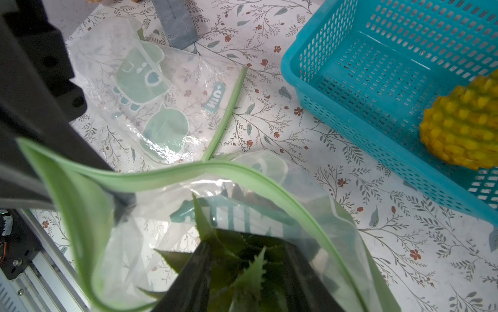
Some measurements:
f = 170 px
Operator: Should a centred tool travel away from or towards the left side of the frame to grab the bag near (165, 93)? Return JSON.
Robot: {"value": "towards"}
Operator: Which sideways direction, left or right, would not bring the gripper nearer to the small teal tag near (213, 102) as the camera sees it? Return JSON.
Robot: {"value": "right"}
